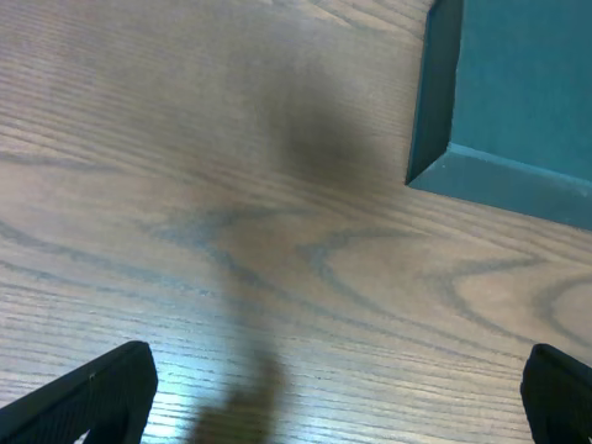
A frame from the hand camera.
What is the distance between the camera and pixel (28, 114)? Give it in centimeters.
Depth: 31.2 centimeters.
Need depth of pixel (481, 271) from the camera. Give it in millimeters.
Roughly 325 millimeters.
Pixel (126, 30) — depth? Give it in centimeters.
The camera is 33.5 centimeters from pixel (126, 30).
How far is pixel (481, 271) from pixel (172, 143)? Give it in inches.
Best guess: 10.7 inches.
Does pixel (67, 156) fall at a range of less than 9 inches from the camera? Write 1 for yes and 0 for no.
0
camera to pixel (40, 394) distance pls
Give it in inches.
Close to 2.8 inches.
